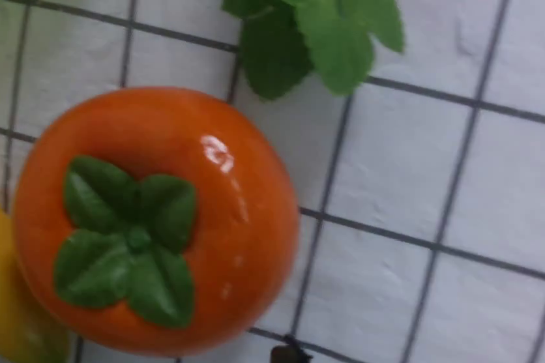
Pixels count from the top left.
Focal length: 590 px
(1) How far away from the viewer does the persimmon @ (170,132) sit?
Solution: I'd say 15.7 cm.
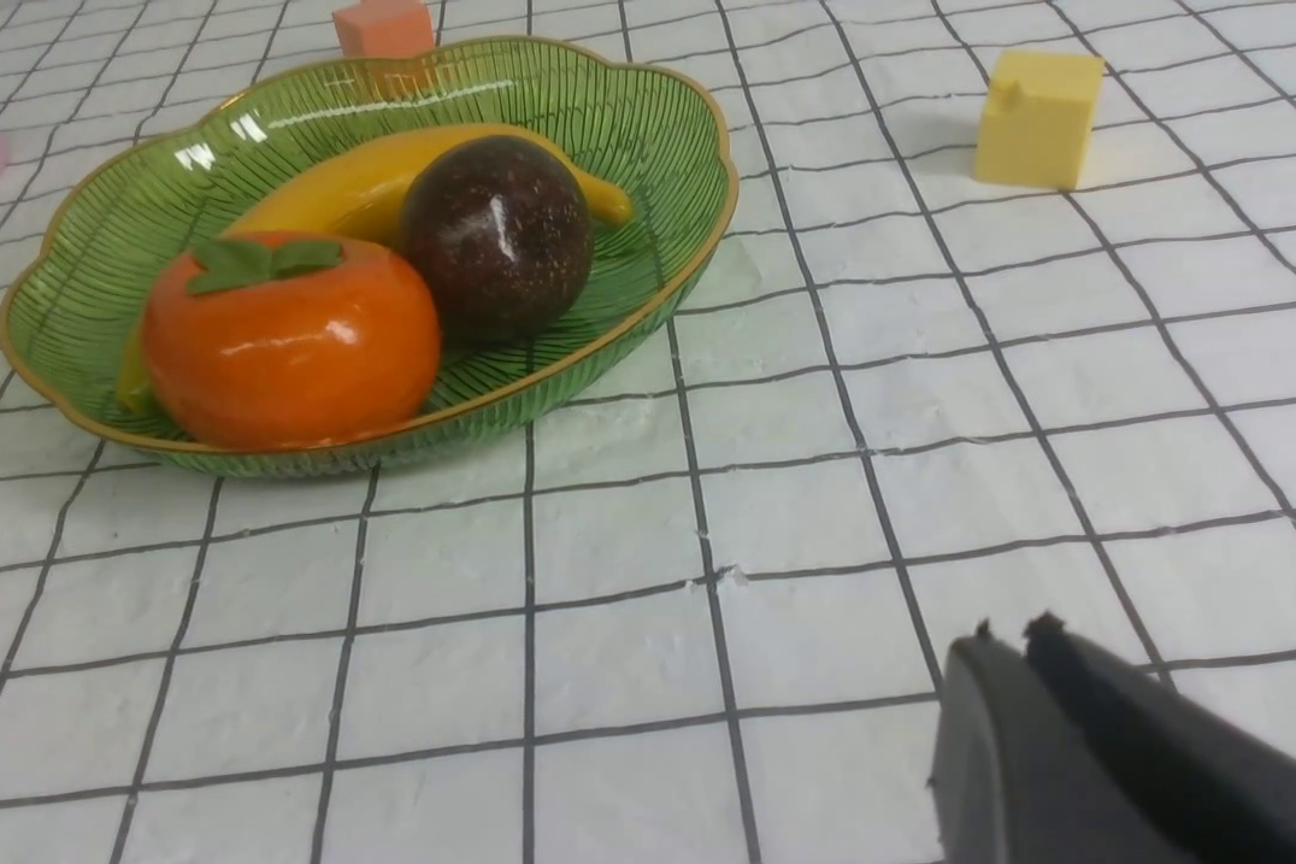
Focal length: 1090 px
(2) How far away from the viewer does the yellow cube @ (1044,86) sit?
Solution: I'd say 36.4 cm.
